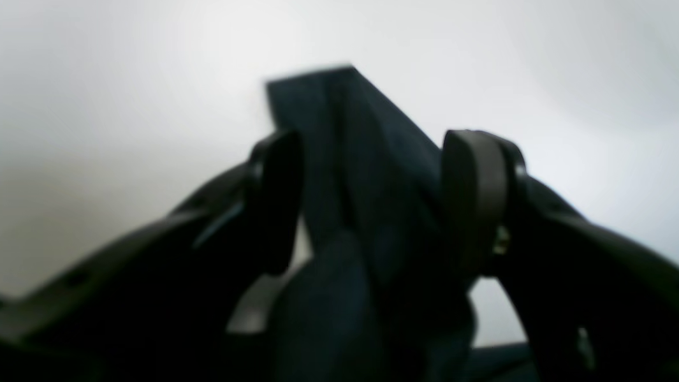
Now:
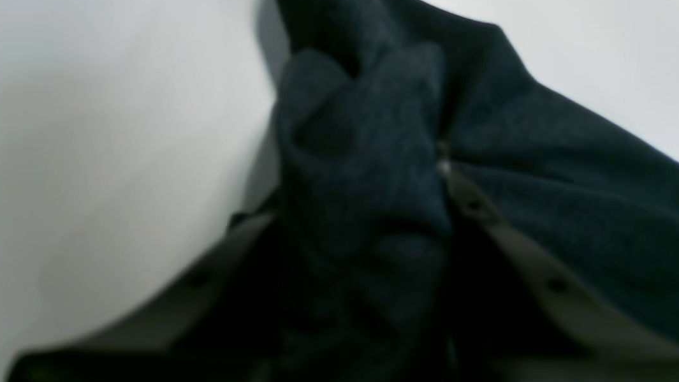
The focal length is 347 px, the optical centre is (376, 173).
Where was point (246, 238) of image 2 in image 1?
on the gripper
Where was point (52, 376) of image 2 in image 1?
on the gripper
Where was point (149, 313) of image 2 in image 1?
on the gripper
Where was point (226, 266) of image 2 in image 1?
on the gripper
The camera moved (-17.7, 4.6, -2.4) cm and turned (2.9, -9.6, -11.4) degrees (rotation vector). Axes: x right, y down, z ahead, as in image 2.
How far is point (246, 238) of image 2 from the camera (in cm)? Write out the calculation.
In image 1: it moves with the camera, so can't triangulate
Depth by eye ≈ 8.2 cm
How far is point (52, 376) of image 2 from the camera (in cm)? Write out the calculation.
In image 1: it moves with the camera, so can't triangulate
Depth by eye ≈ 4.1 cm
